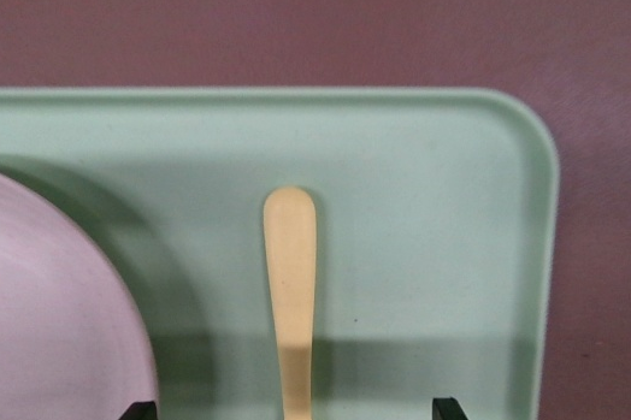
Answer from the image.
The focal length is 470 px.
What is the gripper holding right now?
Nothing that can be seen.
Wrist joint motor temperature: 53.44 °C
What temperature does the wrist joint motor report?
The wrist joint motor reports 53.44 °C.
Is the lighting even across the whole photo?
No, soft shadows fall across parts of the scene, including a darker band near the bottom.
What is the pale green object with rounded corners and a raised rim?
It looks like a tray.
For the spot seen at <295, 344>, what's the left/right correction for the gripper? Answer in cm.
Left 0.2cm.
